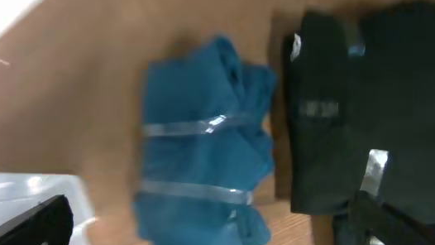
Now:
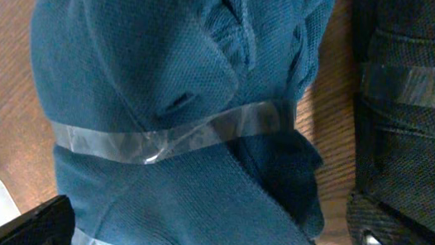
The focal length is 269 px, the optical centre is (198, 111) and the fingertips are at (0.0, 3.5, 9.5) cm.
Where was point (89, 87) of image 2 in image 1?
[179, 105]
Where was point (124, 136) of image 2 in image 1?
[194, 122]
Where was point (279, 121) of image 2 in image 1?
[255, 121]
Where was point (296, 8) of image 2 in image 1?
[257, 81]
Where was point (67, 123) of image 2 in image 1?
[162, 122]
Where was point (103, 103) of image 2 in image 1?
[184, 110]
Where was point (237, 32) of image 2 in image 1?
[238, 86]
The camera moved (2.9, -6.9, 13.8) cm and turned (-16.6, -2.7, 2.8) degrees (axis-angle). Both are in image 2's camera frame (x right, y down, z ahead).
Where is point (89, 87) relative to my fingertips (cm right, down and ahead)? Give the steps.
Match in image 1: (179, 105)
Lens distortion: small
Without the rotation = (179, 105) rotated by (16.6, 2.7, -2.8) degrees = (189, 25)
Disparity in x = 189 - 89 = 100 px
Pixels from centre = 189 - 198 = -9 px
Depth = (focal length * move right - pixels from centre * move ahead) / disparity = (269 * 2.9 - (-9) * 13.8) / 100 = (780.1 - (-124.2)) / 100 = 904.3 / 100 = 9.0 cm
Right of the camera = (x - centre x) * depth / focal length = (89 - 198) * 9.0 / 269 = -3.6 cm
Down from the camera = (y - centre y) * depth / focal length = (87 - 111) * 9.0 / 269 = -0.8 cm
Offset = (right, down, depth) - fingertips = (-3.6, -0.8, 9.0) - (0.0, 3.5, 9.5) = (-3.6, -4.3, -0.5) cm
Between the fingers? no
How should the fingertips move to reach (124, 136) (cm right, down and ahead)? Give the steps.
Match in image 1: (194, 122)
Lens distortion: small
Without the rotation = (194, 122) rotated by (16.6, 2.7, -2.8) degrees = (205, 43)
Disparity in y = 43 - 136 = -93 px
Pixels from centre = 43 - 111 = -68 px
Depth = (focal length * move down - pixels from centre * move ahead) / disparity = (269 * (-6.9) - (-68) * 13.8) / (-93) = (-1856.1 - (-938.4)) / (-93) = -917.7 / (-93) = 9.9 cm
Right of the camera = (x - centre x) * depth / focal length = (124 - 198) * 9.9 / 269 = -2.7 cm
Down from the camera = (y - centre y) * depth / focal length = (136 - 111) * 9.9 / 269 = 0.9 cm
Offset = (right, down, depth) - fingertips = (-2.7, 0.9, 9.9) - (0.0, 3.5, 9.5) = (-2.7, -2.6, 0.4) cm
Between the fingers? no
